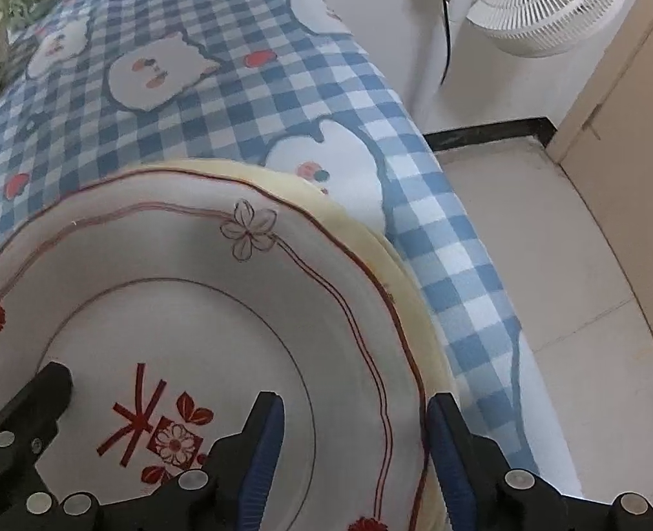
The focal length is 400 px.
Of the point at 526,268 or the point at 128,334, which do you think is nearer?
the point at 128,334

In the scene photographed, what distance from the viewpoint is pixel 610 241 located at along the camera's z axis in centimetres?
99.5

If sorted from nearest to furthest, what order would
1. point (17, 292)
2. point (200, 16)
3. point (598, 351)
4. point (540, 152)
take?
1. point (17, 292)
2. point (200, 16)
3. point (598, 351)
4. point (540, 152)

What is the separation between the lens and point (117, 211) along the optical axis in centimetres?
13.2

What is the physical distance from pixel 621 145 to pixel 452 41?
0.68 m

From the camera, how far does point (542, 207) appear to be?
1056 mm

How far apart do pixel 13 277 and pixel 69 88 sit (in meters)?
0.22

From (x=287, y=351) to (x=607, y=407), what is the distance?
1073mm

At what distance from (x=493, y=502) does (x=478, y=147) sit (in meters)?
1.23

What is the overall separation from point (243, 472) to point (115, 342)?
0.09 metres

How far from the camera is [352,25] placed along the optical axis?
642 mm

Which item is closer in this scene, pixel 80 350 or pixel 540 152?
pixel 80 350

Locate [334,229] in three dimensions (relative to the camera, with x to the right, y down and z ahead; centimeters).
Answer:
(0.2, -1.2, 12.8)

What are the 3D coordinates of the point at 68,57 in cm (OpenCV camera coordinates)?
(-24.0, -19.8, 27.4)

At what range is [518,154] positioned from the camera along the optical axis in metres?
1.14

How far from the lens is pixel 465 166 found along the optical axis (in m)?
1.11

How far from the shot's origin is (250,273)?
13.2cm

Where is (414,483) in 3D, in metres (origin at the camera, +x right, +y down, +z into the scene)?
(0.023, 0.058, 0.094)

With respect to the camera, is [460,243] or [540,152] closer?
[460,243]

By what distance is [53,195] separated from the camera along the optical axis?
0.21m

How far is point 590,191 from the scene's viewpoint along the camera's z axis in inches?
40.08

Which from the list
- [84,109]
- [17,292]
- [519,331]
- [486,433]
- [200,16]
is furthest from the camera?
[200,16]

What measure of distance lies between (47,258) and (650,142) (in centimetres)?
115.7
